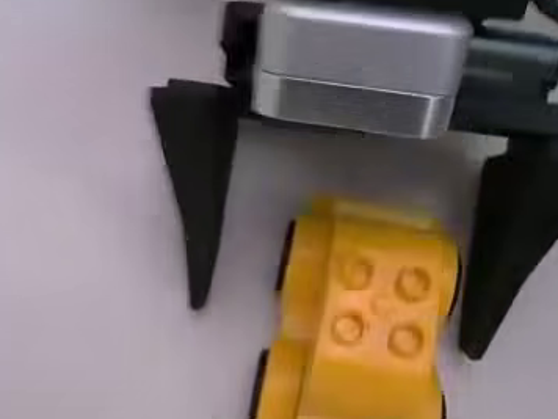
Query: ok so pixel (113, 21) and pixel (469, 131), which one is further away from the camera in this shot
Result: pixel (113, 21)
Query: ok so pixel (224, 248) and pixel (188, 170), which one is further away from the camera in this shot
Result: pixel (224, 248)
Query: ok so pixel (176, 93) and pixel (251, 228), which one is further away from the camera in this shot
Result: pixel (251, 228)
Query: What's the range from the camera to pixel (251, 30)? Roughly is fine.
Result: approximately 0.19 m
